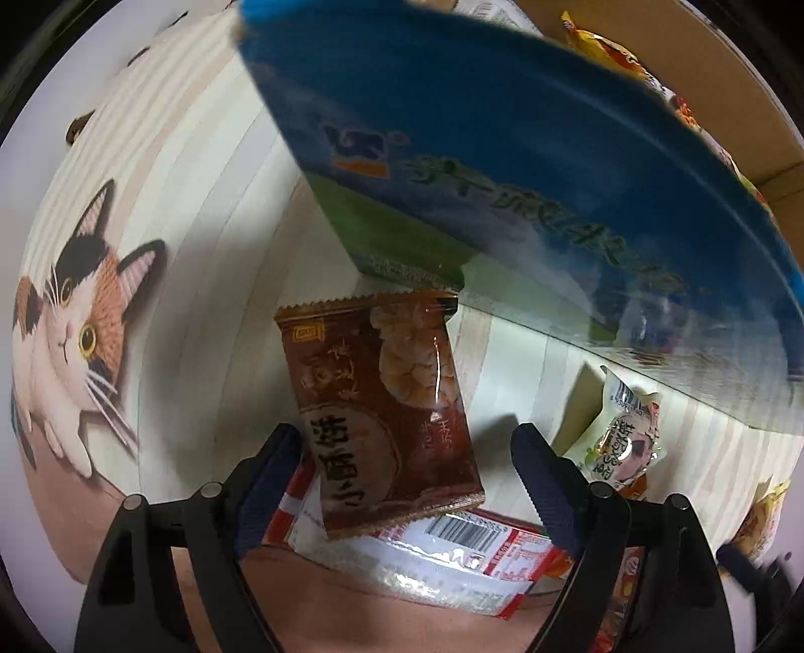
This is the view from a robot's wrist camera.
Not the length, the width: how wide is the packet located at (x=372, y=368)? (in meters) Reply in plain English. The estimated width of the packet located at (x=372, y=368) is 0.053 m.
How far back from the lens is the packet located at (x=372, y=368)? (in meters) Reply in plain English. From the lens, the packet located at (x=372, y=368) is about 0.098 m away.
